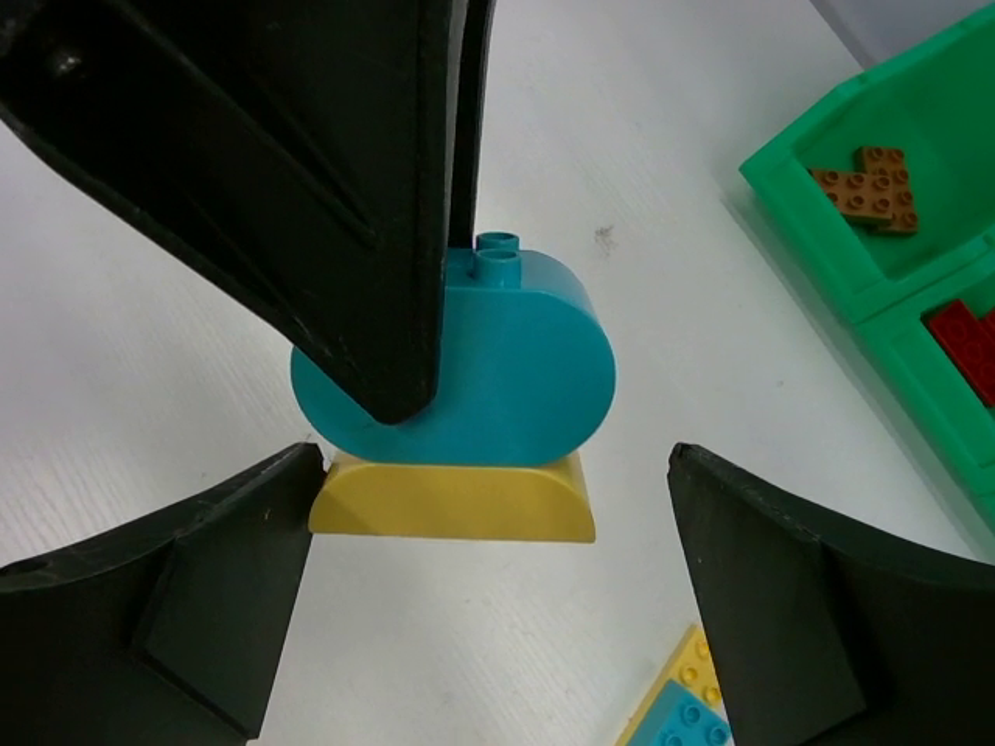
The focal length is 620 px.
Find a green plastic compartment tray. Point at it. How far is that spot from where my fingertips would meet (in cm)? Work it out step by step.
Where the fingertips would meet: pixel (492, 456), depth: about 14.9 cm
Green plastic compartment tray: pixel (924, 104), depth: about 42.3 cm
Forward = object depth - fingertip depth = 42.3 - 14.9 = 27.4 cm
Right of the fingertips: about 30.2 cm
Down from the fingertips: about -20.6 cm
Straight-line distance = sqrt(forward^2 + right^2 + down^2) = sqrt(27.4^2 + 30.2^2 + (-20.6)^2) = 45.7 cm
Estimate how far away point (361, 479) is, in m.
0.12
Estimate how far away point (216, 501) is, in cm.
10.4
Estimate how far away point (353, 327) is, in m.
0.10
